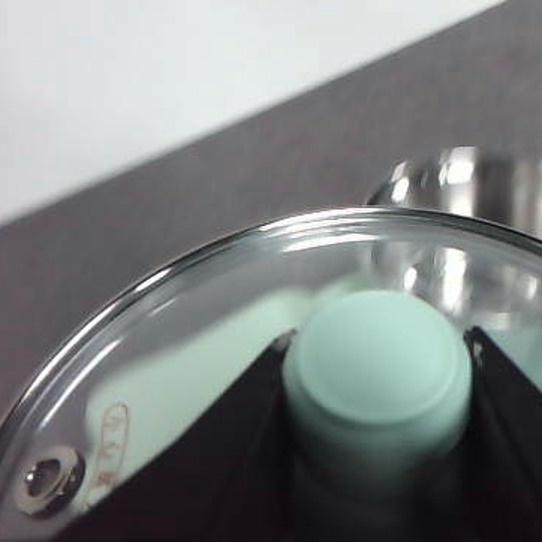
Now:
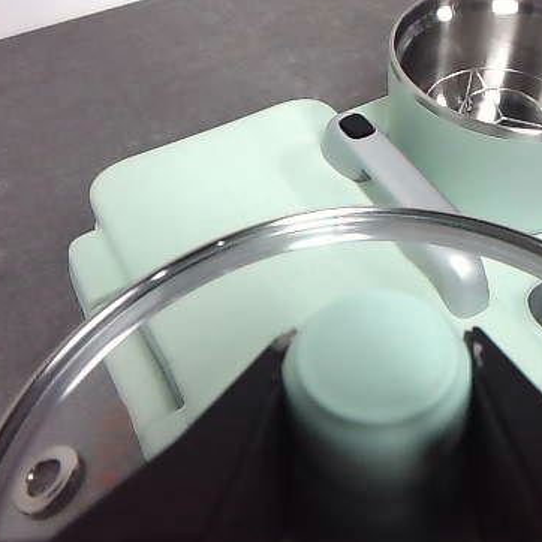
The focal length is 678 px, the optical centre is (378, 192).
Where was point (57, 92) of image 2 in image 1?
[40, 286]
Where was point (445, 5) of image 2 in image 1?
[402, 180]
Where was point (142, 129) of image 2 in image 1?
hidden
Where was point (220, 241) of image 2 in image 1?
moved
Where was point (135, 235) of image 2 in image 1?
hidden
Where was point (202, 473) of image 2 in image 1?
on the gripper
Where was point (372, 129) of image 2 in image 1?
hidden
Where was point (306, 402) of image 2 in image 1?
on the gripper
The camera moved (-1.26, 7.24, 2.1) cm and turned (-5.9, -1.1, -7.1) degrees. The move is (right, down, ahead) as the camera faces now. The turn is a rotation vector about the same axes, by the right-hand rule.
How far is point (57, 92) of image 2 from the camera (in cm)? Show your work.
In image 1: (40, 286)
Lens distortion: small
With the camera's turn undone = (40, 286) rotated by (5.9, 1.1, 7.1) degrees = (53, 174)
Shift in y = 174 − 92 = 82 px
Pixels from centre = 174 − 192 = -18 px
Depth = (focal length × move down − pixels from centre × move ahead) / shift = (678 × 7.24 − (-18) × 2.1) / 82 = (4908.72 − (-37.8)) / 82 = 4946.52 / 82 = 60.3 cm
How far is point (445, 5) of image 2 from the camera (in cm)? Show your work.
In image 1: (402, 180)
Lens distortion: small
With the camera's turn undone = (402, 180) rotated by (5.9, 1.1, 7.1) degrees = (421, 114)
Shift in y = 114 − 5 = 109 px
Pixels from centre = 114 − 192 = -78 px
Depth = (focal length × move down − pixels from centre × move ahead) / shift = (678 × 7.24 − (-78) × 2.1) / 109 = (4908.72 − (-163.8)) / 109 = 5072.52 / 109 = 46.5 cm
